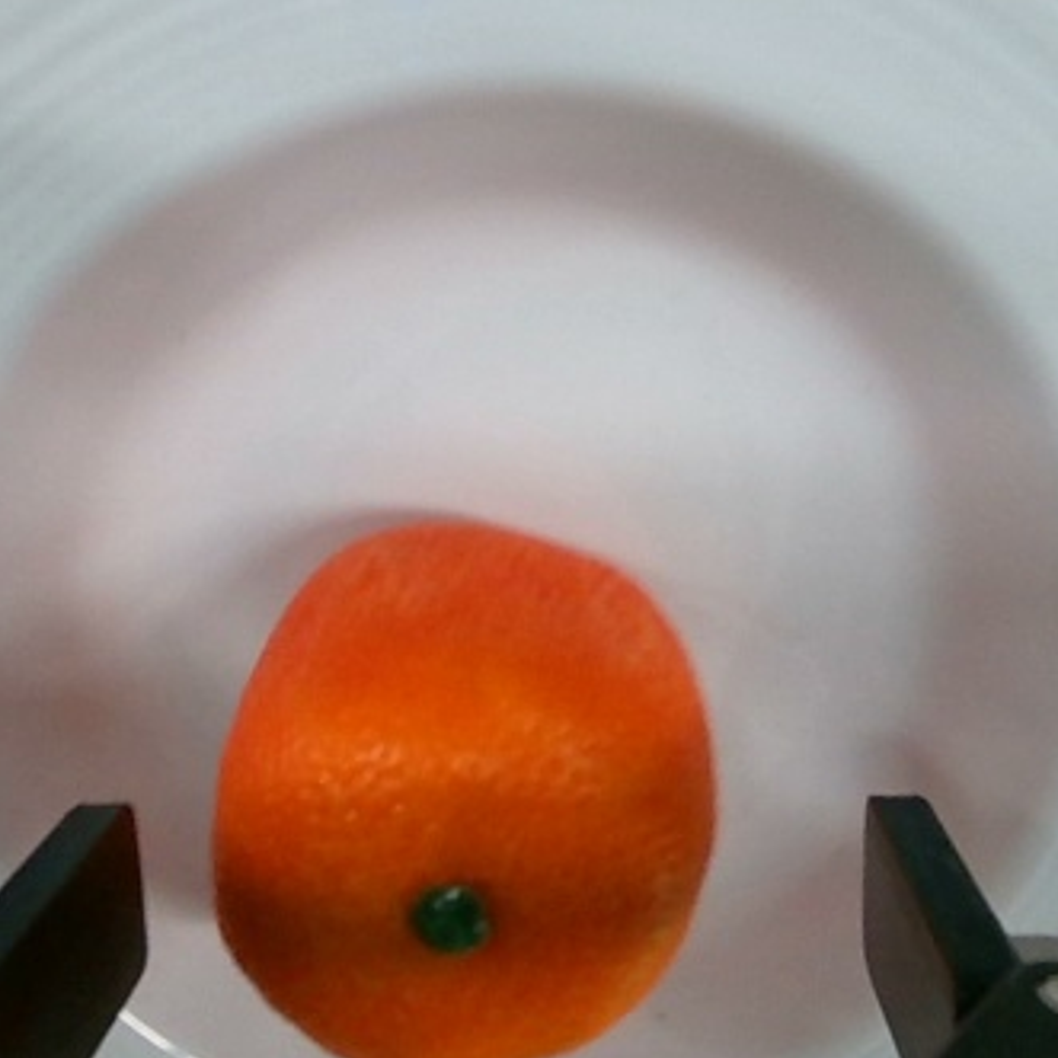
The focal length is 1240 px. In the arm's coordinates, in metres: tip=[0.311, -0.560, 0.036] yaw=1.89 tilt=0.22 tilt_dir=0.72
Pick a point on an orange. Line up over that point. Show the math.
Orange: at (465, 816)
Going straight down, the gripper lands at: (507, 881)
Gap right in the picture ≈ -0.004 m
Gap up in the picture ≈ 0.024 m
Picture right, in the arm's axes = (cos(yaw), sin(yaw)) = (cos(1.89), sin(1.89)) = (-0.314, 0.949)
Picture up, in the arm's axes = (-sin(yaw), cos(yaw)) = (-0.949, -0.314)
Move = gap right · picture right + gap up · picture up = -0.004 · (-0.314, 0.949) + 0.024 · (-0.949, -0.314) = (-0.022, -0.011) m
New position = tip + move = (0.311, -0.560) + (-0.022, -0.011) = (0.289, -0.571) m
Distance to move = √((-0.022)² + (-0.011)²) = 0.025 m
Lined up before moving (within 0.02 m)? 0.025 ≥ 0.02, so no
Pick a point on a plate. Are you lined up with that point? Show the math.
Plate: at (608, 174)
Going straight down, the gripper lands at: (507, 881)
Gap right in the picture ≈ 0.018 m
Gap up in the picture ≈ 0.090 m
Picture right, in the arm's axes = (cos(yaw), sin(yaw)) = (cos(1.89), sin(1.89)) = (-0.314, 0.949)
Picture up, in the arm's axes = (-sin(yaw), cos(yaw)) = (-0.949, -0.314)
Move = gap right · picture right + gap up · picture up = 0.018 · (-0.314, 0.949) + 0.090 · (-0.949, -0.314) = (-0.091, -0.011) m
New position = tip + move = (0.311, -0.560) + (-0.091, -0.011) = (0.220, -0.571) m
Distance to move = √((-0.091)² + (-0.011)²) = 0.092 m
Lined up (within 0.02 m)? 0.092 ≥ 0.02, so no
